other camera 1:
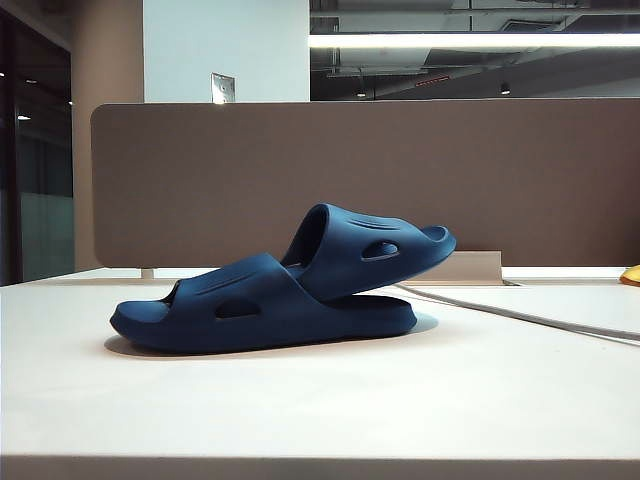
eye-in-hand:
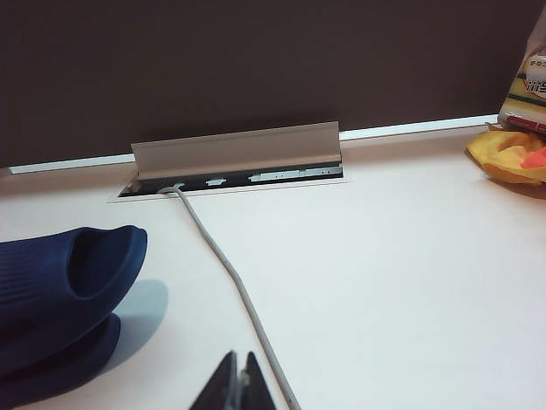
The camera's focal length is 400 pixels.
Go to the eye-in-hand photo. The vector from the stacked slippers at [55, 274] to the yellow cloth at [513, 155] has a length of 53.6 cm.
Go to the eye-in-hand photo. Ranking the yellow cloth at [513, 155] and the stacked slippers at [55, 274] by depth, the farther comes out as the yellow cloth.
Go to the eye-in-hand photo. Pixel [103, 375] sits 36.3 cm from the camera.
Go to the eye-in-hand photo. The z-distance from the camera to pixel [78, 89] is 69.8 cm.
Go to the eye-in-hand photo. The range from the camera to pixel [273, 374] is 33.5 cm.
